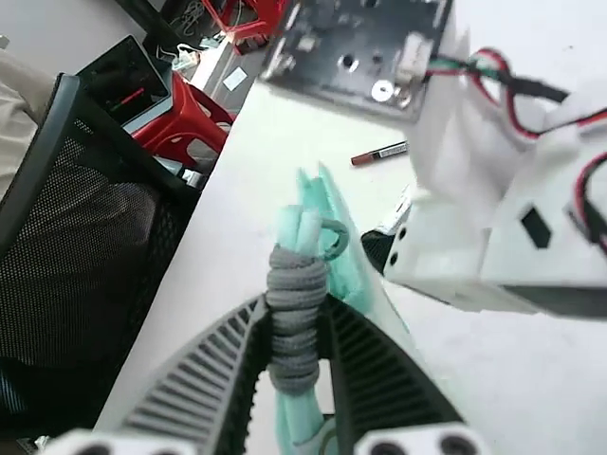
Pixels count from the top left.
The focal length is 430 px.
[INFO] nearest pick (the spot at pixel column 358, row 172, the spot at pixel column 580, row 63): The spot at pixel column 580, row 63
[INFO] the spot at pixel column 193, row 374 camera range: 95 mm
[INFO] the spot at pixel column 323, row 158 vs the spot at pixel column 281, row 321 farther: The spot at pixel column 323, row 158
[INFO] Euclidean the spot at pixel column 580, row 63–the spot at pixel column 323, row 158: 259 mm
